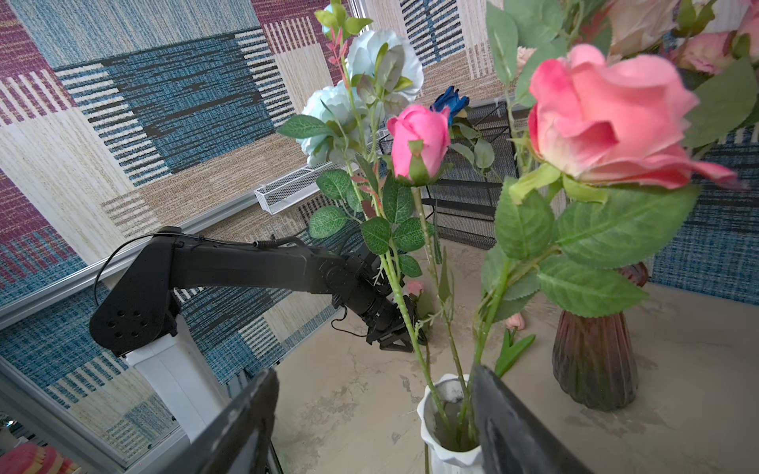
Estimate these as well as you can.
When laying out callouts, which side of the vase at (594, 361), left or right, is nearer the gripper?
left
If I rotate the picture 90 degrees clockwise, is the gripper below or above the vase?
above
